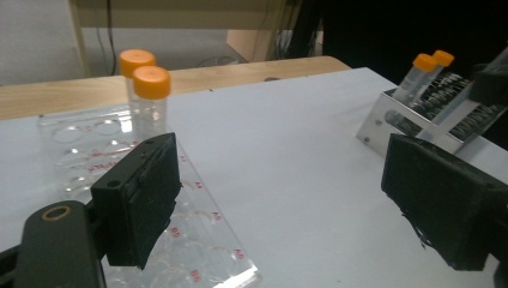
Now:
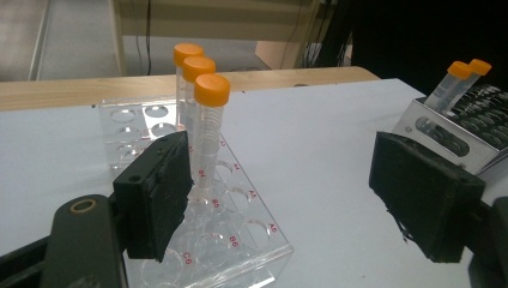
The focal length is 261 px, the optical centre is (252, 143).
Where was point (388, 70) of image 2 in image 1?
[359, 58]
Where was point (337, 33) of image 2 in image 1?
[307, 19]
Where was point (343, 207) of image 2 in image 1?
[316, 208]
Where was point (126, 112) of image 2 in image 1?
[71, 129]
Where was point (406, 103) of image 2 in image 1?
[376, 94]
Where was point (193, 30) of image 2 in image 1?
[159, 20]
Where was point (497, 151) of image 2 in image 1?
[461, 143]
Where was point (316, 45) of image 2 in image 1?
[288, 32]
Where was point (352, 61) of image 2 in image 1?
[324, 48]
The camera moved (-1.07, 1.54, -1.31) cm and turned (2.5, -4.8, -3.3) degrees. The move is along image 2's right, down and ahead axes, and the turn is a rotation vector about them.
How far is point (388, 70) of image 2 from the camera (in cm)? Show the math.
Match in image 1: (359, 58)
Lens distortion: small
Without the rotation = (359, 58) rotated by (-2.5, 4.8, 3.3) degrees = (389, 74)
Shift in y = 74 - 70 = 4 px, too small to triangulate
Depth: about 124.3 cm
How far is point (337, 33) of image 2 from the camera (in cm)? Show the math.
Match in image 1: (307, 19)
Lens distortion: small
Without the rotation = (307, 19) rotated by (-2.5, 4.8, 3.3) degrees = (336, 34)
Shift in x = 336 - 337 = -1 px, too small to triangulate
Depth: about 140.3 cm
